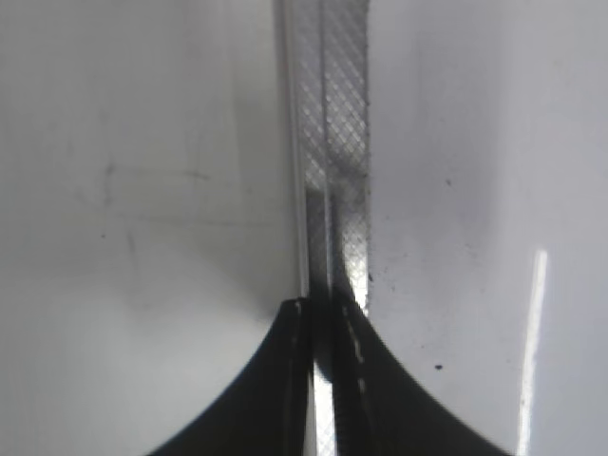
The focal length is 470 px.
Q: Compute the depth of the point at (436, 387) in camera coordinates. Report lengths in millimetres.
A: Estimated at 142 mm.
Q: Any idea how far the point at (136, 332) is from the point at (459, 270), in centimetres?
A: It's about 9.3 cm.
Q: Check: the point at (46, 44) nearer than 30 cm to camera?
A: Yes.
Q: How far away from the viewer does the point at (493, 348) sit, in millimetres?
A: Roughly 138 mm from the viewpoint.
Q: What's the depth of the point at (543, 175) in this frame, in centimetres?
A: It's roughly 12.7 cm from the lens.
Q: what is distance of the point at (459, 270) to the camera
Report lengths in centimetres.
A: Its depth is about 12.8 cm.
